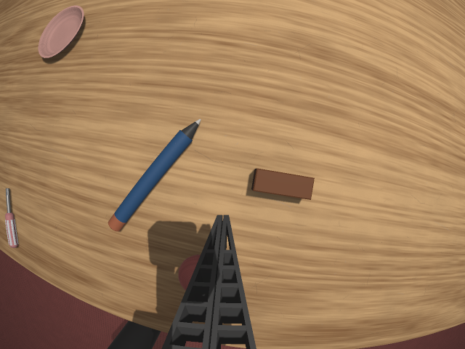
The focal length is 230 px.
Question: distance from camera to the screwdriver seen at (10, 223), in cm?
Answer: 21.3 cm

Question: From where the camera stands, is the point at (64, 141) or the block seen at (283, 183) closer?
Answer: The block seen at (283, 183)

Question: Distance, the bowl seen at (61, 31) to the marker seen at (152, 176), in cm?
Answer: 27.7 cm

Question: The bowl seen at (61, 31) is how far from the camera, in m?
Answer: 0.220 m

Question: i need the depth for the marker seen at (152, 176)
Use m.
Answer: 0.203 m

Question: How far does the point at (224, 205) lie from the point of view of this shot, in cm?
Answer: 21.7 cm

